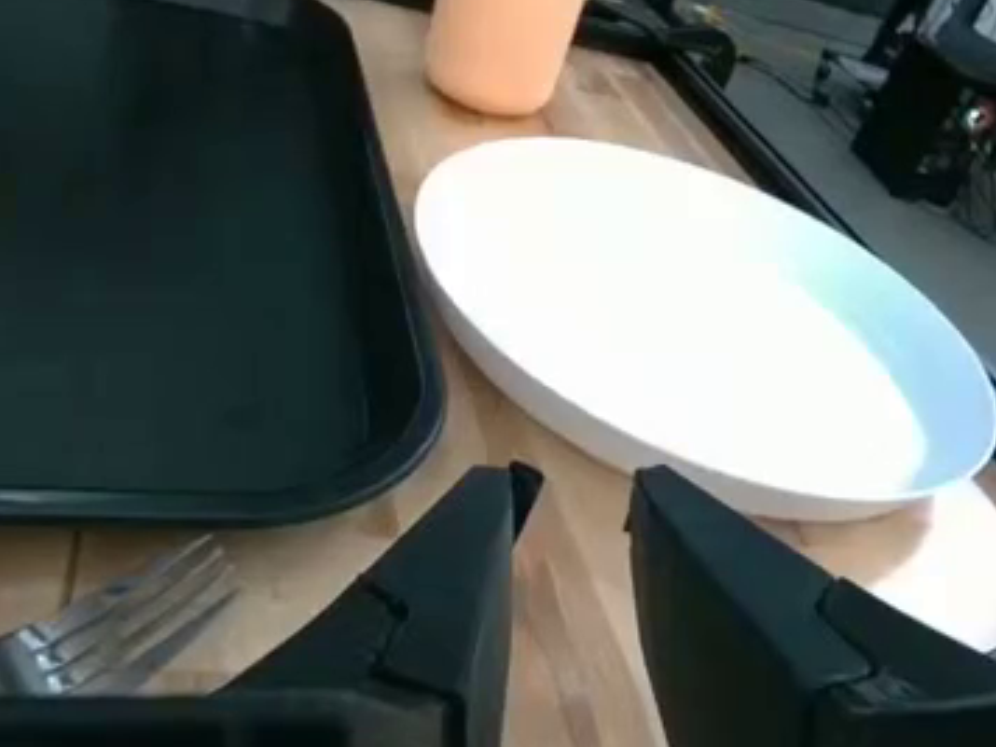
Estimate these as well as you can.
1. Compared with panning left, does panning the camera right carry more or less chance of the white plate located at <698, 334> blocking the middle of the view?
More
2. Cropping away the half of the image without the part of the tray located at <15, 292>, which half would be kept, left or right?
Left
